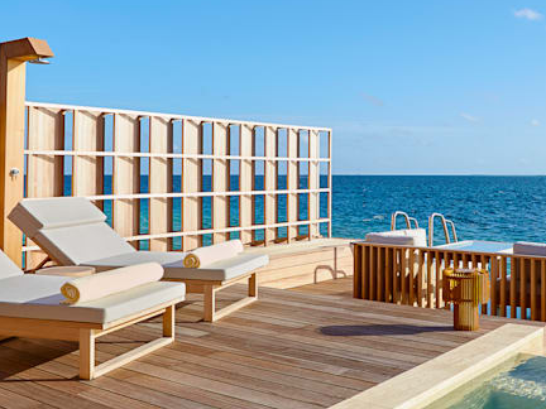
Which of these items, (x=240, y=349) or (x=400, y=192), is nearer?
(x=240, y=349)

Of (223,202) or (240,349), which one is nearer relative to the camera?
(240,349)

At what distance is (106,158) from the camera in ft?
21.7

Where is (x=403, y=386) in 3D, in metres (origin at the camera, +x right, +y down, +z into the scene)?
(0.59, 0.82, 2.98)

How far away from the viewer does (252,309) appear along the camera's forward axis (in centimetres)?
473

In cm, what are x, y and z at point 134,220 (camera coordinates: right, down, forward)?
(-145, 16, 684)

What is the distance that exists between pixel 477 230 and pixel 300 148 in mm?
18351

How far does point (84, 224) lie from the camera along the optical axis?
4.92m

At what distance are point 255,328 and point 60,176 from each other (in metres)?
3.07

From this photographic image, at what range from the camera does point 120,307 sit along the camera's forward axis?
309cm

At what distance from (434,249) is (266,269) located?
206 cm

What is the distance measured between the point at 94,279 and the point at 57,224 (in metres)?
1.73

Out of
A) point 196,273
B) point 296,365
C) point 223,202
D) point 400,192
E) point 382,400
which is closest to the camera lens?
point 382,400

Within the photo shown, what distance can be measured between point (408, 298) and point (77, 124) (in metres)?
3.71

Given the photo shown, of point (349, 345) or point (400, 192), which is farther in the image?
point (400, 192)

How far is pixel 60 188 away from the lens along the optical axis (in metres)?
6.27

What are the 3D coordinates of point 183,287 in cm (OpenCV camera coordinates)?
(-50, 46, 366)

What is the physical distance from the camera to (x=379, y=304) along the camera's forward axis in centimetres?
505

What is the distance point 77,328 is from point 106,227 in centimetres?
204

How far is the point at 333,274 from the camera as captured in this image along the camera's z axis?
28.8 feet

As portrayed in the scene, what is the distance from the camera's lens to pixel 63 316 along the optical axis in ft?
10.1

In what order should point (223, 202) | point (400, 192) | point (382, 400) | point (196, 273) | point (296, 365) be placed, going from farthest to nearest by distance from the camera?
1. point (400, 192)
2. point (223, 202)
3. point (196, 273)
4. point (296, 365)
5. point (382, 400)

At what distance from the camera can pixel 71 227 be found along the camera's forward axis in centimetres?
480
